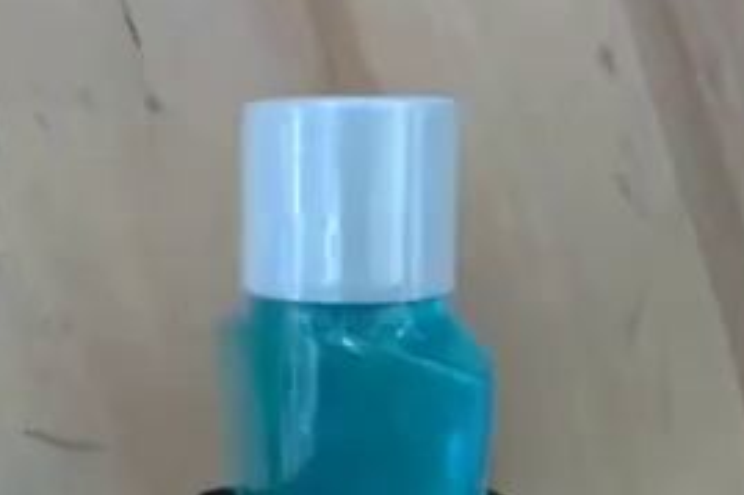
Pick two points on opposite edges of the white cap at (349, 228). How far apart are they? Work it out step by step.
Physical size ≈ 2.0 cm
Endpoints: (349, 98), (349, 302)
Size in pixels = 302 − 98 = 204 px
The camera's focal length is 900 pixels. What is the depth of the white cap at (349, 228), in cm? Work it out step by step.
Depth = focal length × physical size ÷ size in pixels = 900 × 2.0 ÷ 204 = 8.8 cm
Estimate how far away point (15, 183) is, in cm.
13.9
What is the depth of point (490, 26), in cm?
13.3
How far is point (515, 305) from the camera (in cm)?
13.8
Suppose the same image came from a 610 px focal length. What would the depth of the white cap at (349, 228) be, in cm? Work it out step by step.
Depth = focal length × physical size ÷ size in pixels = 610 × 2.0 ÷ 204 = 6.0 cm
